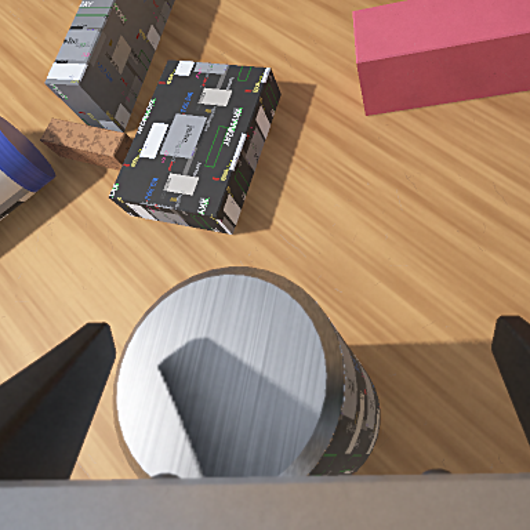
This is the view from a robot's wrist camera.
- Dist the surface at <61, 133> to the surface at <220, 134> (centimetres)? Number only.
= 11.1
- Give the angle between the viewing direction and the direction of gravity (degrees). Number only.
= 27
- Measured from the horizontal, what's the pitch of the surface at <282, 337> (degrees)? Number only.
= 0
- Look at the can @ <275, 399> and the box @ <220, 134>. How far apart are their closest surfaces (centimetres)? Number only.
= 7.6
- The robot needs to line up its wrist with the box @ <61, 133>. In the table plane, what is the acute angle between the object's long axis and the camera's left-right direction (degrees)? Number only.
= 22
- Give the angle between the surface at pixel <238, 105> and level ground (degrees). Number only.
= 0
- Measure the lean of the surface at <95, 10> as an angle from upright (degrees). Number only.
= 90
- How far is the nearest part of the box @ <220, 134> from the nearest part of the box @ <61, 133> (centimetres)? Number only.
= 1.1
